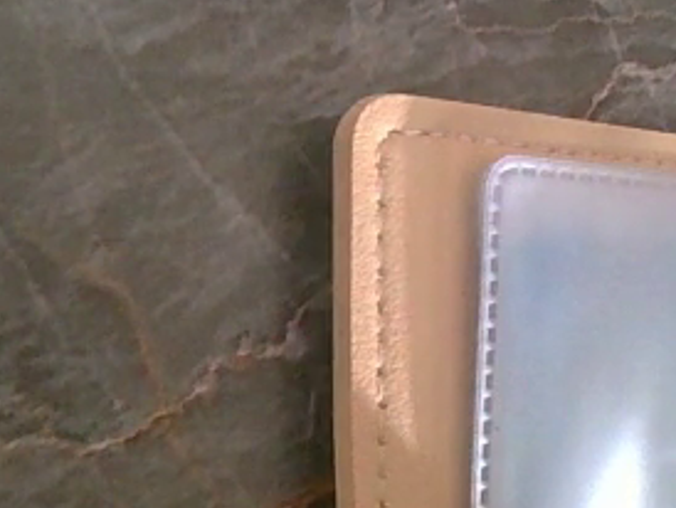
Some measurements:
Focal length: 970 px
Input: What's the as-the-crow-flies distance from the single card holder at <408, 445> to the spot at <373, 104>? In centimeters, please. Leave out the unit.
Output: 3.2
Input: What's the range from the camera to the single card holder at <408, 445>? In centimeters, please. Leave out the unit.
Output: 8.8
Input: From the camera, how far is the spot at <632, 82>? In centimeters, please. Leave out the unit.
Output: 10.7
